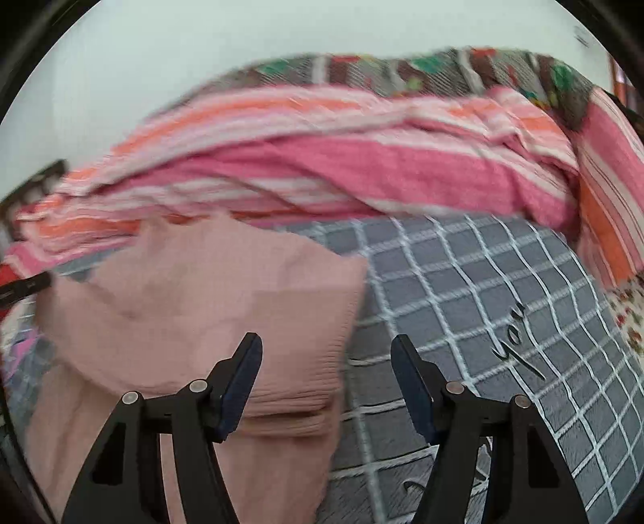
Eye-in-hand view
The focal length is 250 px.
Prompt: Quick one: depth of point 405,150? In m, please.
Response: Roughly 0.256 meters from the viewpoint.

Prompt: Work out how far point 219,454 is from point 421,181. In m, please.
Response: Roughly 0.323 meters.

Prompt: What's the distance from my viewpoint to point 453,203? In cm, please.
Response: It's roughly 27.1 centimeters from the lens.

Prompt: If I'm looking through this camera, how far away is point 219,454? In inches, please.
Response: I'd estimate 4.4 inches.

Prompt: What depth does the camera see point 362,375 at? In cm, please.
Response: Looks like 16.5 centimeters.

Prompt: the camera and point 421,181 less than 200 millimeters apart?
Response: No.

